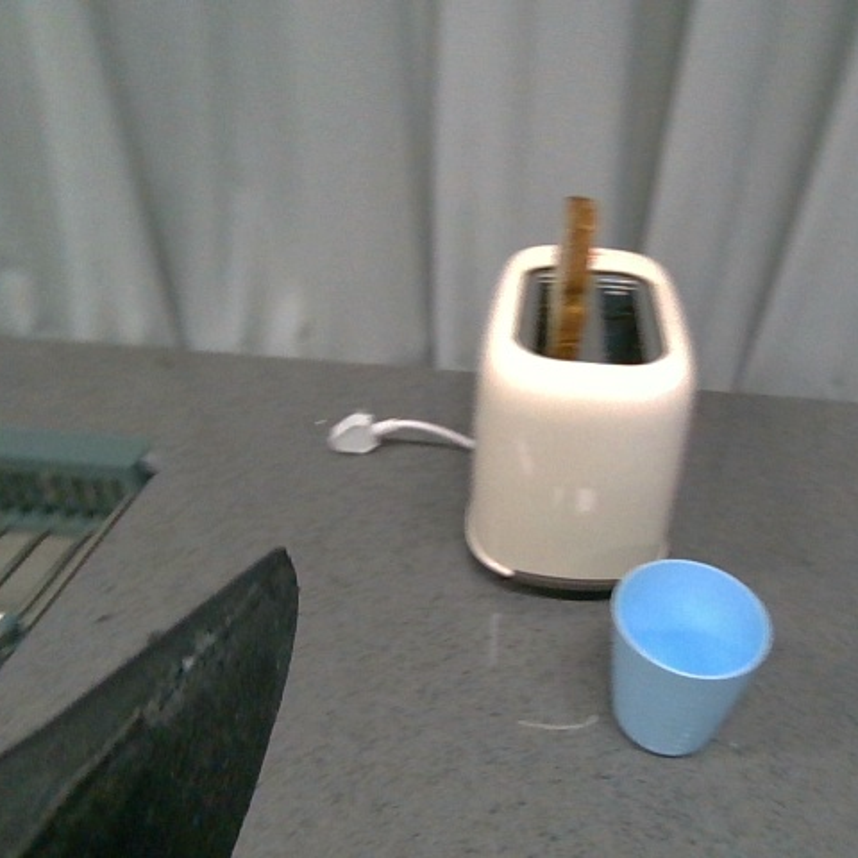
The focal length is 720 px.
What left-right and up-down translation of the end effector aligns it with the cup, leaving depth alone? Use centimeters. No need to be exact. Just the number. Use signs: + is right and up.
(9, -24)
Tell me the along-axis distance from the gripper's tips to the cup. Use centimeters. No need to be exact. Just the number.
23
